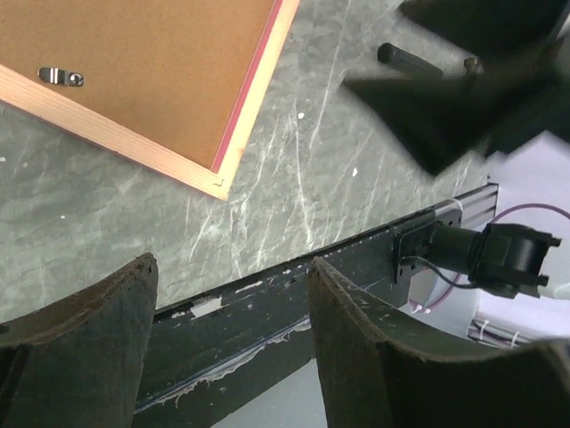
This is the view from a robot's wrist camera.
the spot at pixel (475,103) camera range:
8 inches
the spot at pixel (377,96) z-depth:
9 inches
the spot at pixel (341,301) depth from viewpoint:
4 inches
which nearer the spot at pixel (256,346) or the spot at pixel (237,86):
The spot at pixel (237,86)
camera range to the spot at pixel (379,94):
9 inches
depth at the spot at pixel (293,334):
15 inches
